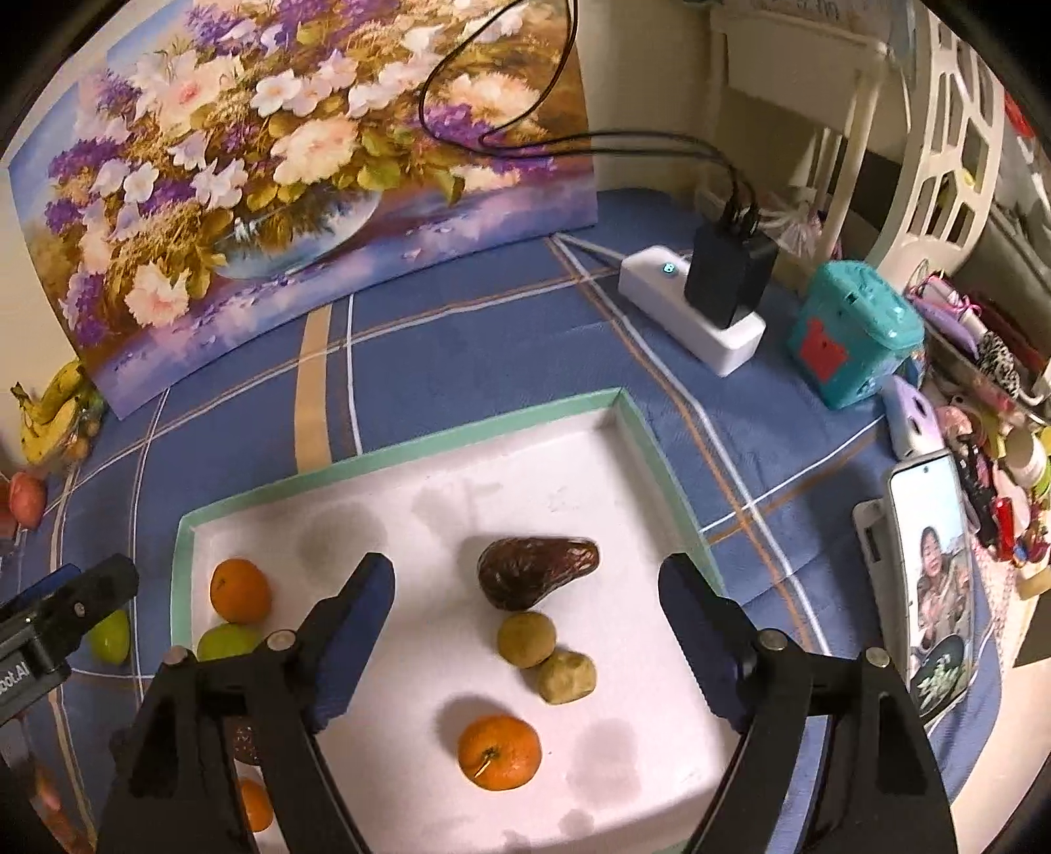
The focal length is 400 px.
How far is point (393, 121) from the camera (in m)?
0.229
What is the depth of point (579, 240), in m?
0.330
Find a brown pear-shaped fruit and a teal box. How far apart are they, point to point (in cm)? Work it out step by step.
Brown pear-shaped fruit: pixel (536, 572), depth: about 16.4 cm
Teal box: pixel (854, 336), depth: about 18.2 cm
Offset in the image plane: about 23.7 cm
Depth offset = 18.2 - 16.4 = 1.8 cm
Total distance = sqrt(offset in the image plane^2 + depth offset^2) = sqrt(23.7^2 + 1.8^2) = 23.8 cm
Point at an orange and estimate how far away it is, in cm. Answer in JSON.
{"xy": [500, 753], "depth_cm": 12.4}
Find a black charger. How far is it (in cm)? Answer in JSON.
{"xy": [710, 296], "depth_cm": 22.1}
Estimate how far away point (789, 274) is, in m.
0.311
